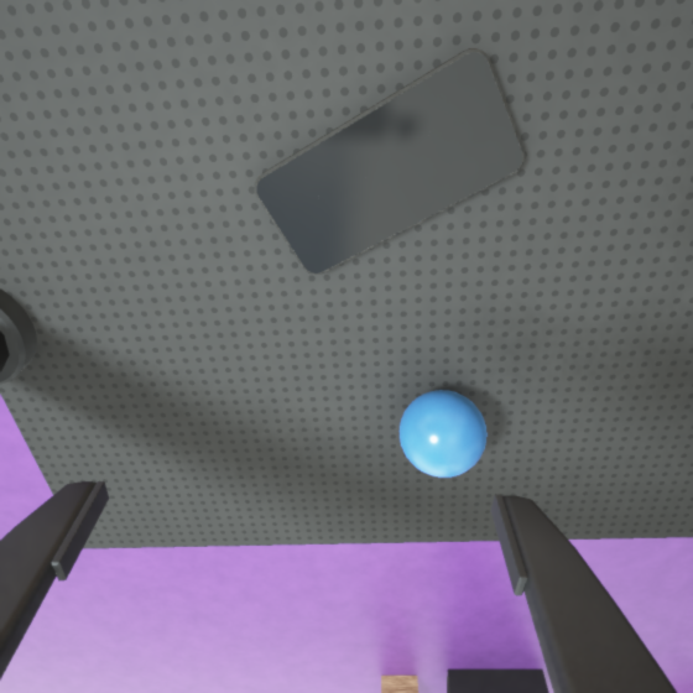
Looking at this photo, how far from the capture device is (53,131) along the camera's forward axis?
332mm

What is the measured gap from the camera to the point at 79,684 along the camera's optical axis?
7.044 ft

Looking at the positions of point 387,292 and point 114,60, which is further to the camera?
point 387,292

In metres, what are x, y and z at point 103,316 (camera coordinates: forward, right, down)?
(0.401, -0.186, -0.023)

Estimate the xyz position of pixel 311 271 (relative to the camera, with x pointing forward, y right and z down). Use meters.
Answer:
(0.367, -0.025, -0.053)

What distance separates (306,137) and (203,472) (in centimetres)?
31.2

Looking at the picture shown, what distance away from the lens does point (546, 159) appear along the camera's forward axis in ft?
1.083

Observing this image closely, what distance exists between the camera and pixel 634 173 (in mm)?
333

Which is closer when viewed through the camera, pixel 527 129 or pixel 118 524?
pixel 527 129

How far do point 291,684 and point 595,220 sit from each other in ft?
7.504

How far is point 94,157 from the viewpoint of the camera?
339 millimetres

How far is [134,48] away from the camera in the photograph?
30.6 centimetres

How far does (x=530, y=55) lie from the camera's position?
0.301 metres

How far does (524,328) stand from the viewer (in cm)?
39.5

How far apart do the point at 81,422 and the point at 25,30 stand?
29.8 centimetres

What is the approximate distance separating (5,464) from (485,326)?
1.577 m

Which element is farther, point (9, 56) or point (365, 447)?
point (365, 447)
